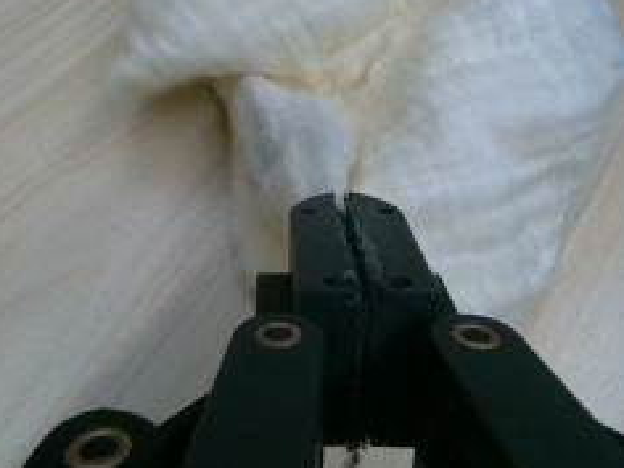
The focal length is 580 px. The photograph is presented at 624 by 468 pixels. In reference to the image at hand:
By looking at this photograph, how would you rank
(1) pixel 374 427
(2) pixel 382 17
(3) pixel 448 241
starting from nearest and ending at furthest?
(1) pixel 374 427
(3) pixel 448 241
(2) pixel 382 17

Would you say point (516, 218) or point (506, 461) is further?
point (516, 218)

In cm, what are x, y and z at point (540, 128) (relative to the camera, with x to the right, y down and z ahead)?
(5.4, -2.5, 13.7)

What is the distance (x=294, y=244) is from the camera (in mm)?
91

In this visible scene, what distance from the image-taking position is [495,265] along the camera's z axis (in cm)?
13.1

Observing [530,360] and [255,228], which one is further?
[255,228]

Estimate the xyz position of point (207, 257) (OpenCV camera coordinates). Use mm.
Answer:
(-28, 6, 154)

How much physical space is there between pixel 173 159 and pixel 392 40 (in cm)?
7.3

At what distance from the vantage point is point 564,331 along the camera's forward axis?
0.156 meters

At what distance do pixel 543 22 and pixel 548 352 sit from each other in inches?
3.40

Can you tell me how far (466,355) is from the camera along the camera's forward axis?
0.228ft

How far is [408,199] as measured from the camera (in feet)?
0.415

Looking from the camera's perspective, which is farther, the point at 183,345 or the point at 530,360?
the point at 183,345

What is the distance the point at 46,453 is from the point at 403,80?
122mm

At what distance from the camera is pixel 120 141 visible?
0.166 m

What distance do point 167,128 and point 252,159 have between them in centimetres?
4.4

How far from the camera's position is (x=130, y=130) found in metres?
0.168

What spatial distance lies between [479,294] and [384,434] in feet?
0.185

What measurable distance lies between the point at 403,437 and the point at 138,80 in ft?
0.410

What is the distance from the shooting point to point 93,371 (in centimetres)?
13.9

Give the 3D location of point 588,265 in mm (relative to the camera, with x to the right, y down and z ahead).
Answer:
(78, 9, 166)

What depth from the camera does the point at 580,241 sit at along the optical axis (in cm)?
16.9

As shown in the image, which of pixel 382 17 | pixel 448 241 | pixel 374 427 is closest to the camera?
pixel 374 427
